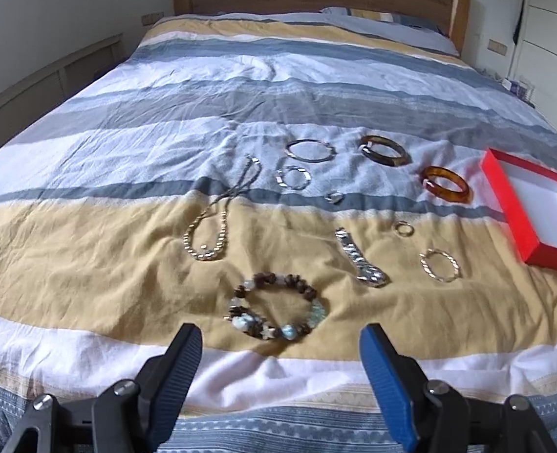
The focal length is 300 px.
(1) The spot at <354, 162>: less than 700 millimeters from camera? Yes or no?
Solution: yes
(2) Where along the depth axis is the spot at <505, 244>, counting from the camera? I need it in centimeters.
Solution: approx. 28.5 centimeters
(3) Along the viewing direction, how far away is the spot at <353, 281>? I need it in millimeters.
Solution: approx. 243 millimeters
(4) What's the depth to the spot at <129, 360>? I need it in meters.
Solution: approx. 0.191 meters
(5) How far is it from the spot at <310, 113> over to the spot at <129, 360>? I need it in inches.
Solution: approx. 18.2 inches
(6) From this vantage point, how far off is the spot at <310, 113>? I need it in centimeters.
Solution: approx. 50.2 centimeters
